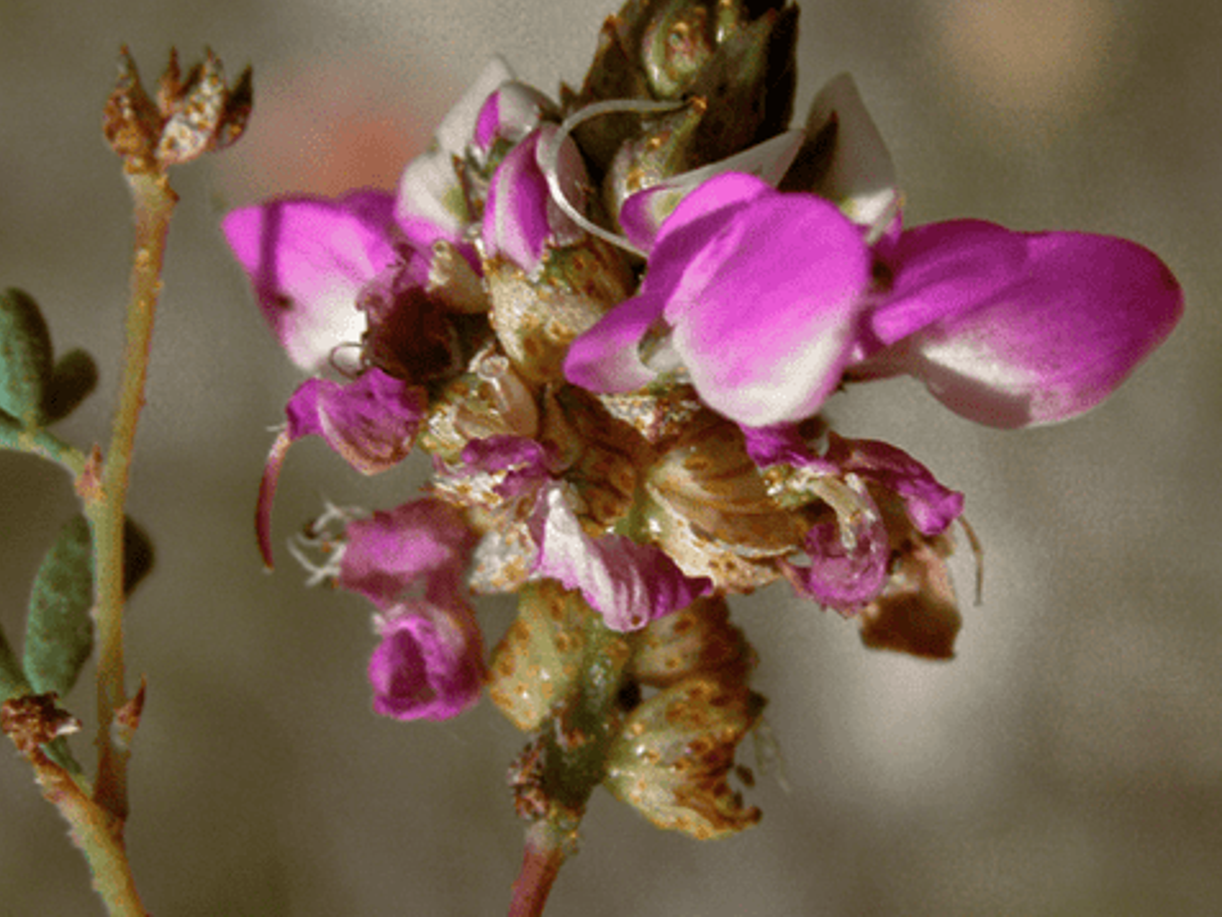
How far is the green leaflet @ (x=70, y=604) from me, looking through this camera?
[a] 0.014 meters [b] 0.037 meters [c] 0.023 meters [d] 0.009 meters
b
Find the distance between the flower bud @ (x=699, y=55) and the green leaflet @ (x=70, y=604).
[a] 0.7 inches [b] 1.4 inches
a
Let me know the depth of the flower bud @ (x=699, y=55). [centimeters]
3.1 centimeters
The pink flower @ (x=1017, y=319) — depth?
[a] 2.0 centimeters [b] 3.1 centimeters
b
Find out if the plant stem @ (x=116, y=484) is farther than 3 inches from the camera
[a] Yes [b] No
b
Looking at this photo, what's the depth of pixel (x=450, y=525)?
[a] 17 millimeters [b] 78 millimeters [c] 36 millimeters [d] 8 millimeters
c
